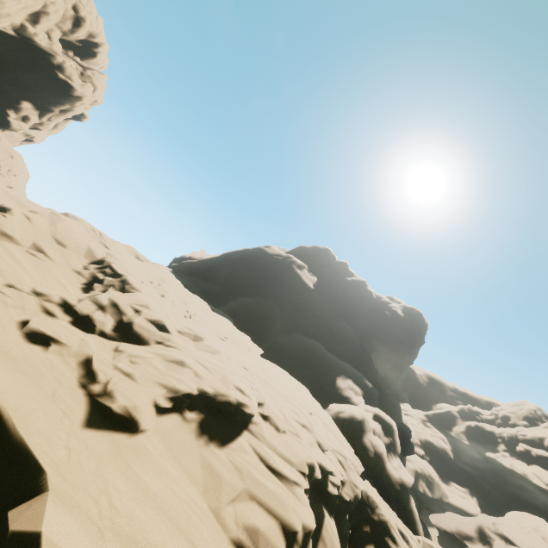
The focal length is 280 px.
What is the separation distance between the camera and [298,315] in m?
46.5

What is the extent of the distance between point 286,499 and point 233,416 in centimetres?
291

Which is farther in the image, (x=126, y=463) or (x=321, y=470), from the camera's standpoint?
(x=321, y=470)

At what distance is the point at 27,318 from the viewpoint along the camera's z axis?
843 cm

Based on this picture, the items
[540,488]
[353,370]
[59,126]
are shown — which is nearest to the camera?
[353,370]

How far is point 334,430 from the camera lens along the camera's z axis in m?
18.3

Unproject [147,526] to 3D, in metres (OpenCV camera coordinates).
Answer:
(-2.51, 5.02, 5.48)

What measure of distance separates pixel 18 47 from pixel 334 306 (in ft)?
211

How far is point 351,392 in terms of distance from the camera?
31.9 m

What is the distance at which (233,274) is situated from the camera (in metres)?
47.2

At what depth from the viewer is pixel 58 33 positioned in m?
43.5

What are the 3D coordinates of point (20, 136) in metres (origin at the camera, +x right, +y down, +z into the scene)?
(-57.03, -30.84, 62.13)

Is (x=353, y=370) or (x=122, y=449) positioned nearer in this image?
(x=122, y=449)

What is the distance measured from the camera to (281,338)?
38800 millimetres

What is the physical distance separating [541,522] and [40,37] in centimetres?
9206

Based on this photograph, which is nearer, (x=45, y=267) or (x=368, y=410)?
(x=45, y=267)

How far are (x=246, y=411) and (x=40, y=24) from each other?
61.6 m

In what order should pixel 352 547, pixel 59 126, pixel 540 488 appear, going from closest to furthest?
pixel 352 547
pixel 540 488
pixel 59 126

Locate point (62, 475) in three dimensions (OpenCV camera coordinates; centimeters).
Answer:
(-401, 382, 523)

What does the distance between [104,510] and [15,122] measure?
6805 centimetres

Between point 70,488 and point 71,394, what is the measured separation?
259 cm

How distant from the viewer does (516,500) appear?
44.4 m

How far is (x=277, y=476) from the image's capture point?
9108mm
